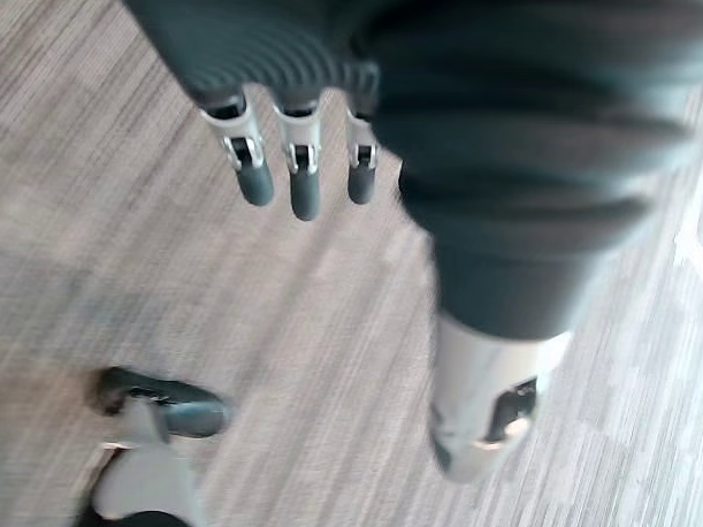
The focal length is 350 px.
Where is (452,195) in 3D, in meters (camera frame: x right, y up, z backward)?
(0.018, 0.012, -0.063)

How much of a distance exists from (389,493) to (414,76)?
2.770 ft

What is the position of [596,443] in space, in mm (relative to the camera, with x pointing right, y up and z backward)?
(765, -562, -1050)

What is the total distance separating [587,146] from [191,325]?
23.24 inches

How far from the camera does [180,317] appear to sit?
1.802 ft

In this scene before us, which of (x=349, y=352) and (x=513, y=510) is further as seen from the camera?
(x=513, y=510)

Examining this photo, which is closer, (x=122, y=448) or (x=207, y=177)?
(x=122, y=448)

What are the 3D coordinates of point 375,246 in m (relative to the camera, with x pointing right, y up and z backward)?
(0.049, 0.034, -0.702)

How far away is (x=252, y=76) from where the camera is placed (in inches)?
2.78

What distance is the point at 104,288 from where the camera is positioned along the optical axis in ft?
1.669

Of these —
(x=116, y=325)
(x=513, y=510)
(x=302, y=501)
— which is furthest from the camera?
(x=513, y=510)

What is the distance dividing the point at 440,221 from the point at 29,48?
0.657 m

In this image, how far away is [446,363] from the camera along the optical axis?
4.93 inches

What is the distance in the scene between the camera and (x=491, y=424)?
0.132 metres

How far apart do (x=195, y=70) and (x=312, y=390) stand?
0.640m

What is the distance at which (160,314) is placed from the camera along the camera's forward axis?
0.538 metres

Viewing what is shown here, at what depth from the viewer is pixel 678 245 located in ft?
4.165

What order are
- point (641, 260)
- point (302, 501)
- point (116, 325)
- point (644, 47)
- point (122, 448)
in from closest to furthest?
1. point (644, 47)
2. point (122, 448)
3. point (116, 325)
4. point (302, 501)
5. point (641, 260)

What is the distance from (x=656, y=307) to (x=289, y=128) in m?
1.537

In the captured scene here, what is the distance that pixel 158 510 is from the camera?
32.4 cm

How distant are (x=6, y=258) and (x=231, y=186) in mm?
301

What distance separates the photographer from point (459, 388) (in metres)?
0.127

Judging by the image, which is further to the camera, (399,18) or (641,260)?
(641,260)
